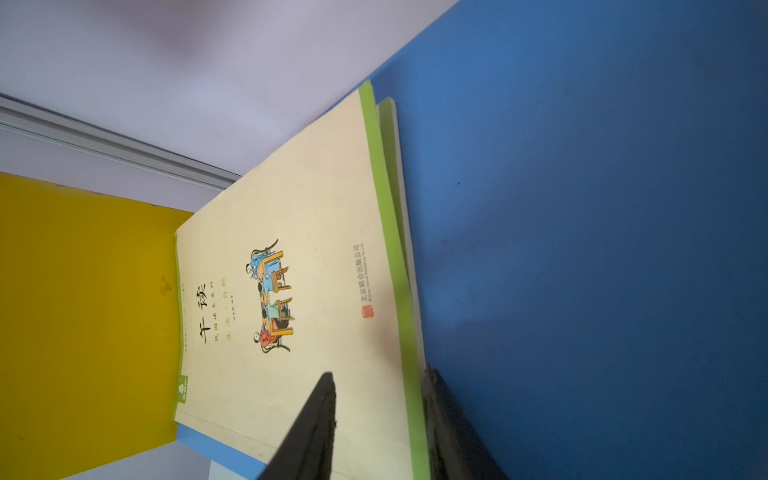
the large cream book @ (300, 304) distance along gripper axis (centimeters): 5.2
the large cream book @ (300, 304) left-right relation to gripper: left
